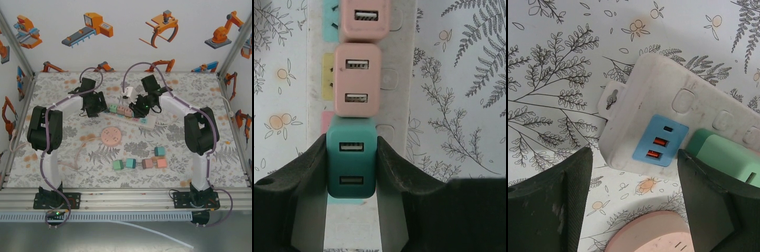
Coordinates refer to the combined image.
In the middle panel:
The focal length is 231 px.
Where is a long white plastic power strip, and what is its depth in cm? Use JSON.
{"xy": [401, 58], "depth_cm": 15.7}
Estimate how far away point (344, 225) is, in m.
0.190
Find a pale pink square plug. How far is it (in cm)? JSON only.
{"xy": [357, 79], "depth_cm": 11.9}
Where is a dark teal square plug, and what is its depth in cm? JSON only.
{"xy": [351, 170], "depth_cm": 11.7}
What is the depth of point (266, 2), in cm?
18.6
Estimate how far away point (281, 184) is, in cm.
7.1
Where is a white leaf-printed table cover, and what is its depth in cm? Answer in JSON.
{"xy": [471, 58], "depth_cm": 19.7}
